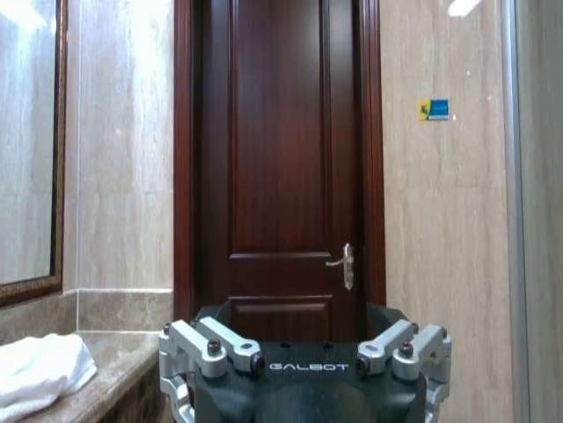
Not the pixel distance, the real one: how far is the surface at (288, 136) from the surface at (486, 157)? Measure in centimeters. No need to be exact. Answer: 81 cm
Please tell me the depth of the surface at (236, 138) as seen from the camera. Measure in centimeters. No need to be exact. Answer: 122 cm
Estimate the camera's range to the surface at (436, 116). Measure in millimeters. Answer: 1146 mm
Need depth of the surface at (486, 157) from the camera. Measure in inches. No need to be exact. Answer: 45 in
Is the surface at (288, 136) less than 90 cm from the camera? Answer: no
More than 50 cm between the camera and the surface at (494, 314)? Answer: yes
